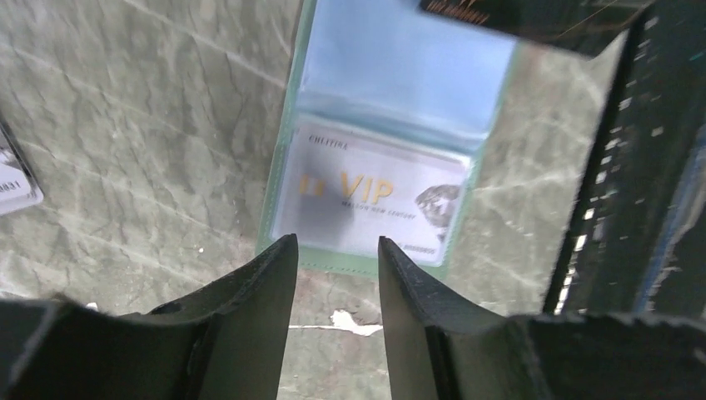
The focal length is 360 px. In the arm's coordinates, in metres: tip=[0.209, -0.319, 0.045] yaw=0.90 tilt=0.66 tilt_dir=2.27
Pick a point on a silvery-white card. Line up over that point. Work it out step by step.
Silvery-white card: pixel (371, 187)
Where the gripper would land: (330, 224)
Gap right in the image ≈ 0.021 m
Gap up in the image ≈ 0.018 m
Image right, in the arm's axes = (cos(yaw), sin(yaw)) = (cos(0.90), sin(0.90)) = (0.622, 0.783)
Image up, in the arm's axes = (-sin(yaw), cos(yaw)) = (-0.783, 0.622)
Move = gap right × image right + gap up × image up = 0.021 × (0.622, 0.783) + 0.018 × (-0.783, 0.622) = (-0.001, 0.028) m
Goal = tip + move = (0.209, -0.319) + (-0.001, 0.028) = (0.208, -0.291) m
Distance to move = √((-0.001)² + 0.028²) = 0.028 m
Lined up before moving (within 0.02 m)? 0.028 ≥ 0.02, so no
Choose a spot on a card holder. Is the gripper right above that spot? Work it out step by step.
Card holder: pixel (398, 75)
Where the gripper would land: (330, 224)
Gap right in the image ≈ 0.032 m
Gap up in the image ≈ 0.070 m
Image right, in the arm's axes = (cos(yaw), sin(yaw)) = (cos(0.90), sin(0.90)) = (0.622, 0.783)
Image up, in the arm's axes = (-sin(yaw), cos(yaw)) = (-0.783, 0.622)
Move = gap right × image right + gap up × image up = 0.032 × (0.622, 0.783) + 0.070 × (-0.783, 0.622) = (-0.035, 0.069) m
Goal = tip + move = (0.209, -0.319) + (-0.035, 0.069) = (0.174, -0.250) m
Distance to move = √((-0.035)² + 0.069²) = 0.077 m
Lined up (within 0.02 m)? 0.077 ≥ 0.02, so no
